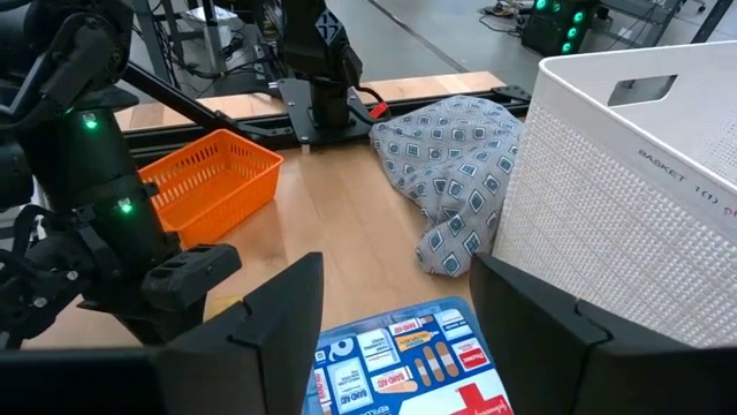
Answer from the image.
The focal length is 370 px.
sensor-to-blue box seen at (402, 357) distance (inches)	11.4
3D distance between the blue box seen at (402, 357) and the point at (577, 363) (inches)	9.6
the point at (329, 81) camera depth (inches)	20.5
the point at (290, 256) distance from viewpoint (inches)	16.2
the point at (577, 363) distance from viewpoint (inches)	2.4
